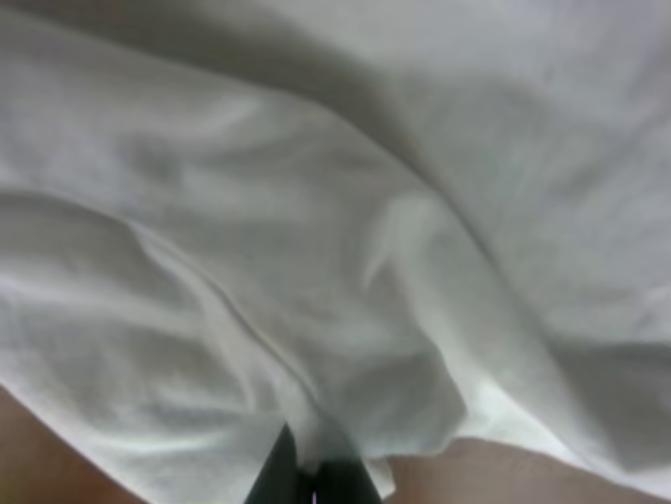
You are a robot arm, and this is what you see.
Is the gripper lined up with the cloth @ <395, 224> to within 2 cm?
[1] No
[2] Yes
1
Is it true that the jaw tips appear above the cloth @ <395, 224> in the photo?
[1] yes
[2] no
2
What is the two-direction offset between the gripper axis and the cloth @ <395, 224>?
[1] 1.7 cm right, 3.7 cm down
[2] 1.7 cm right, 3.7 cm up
2
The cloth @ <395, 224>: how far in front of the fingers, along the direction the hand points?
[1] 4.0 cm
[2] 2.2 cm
2
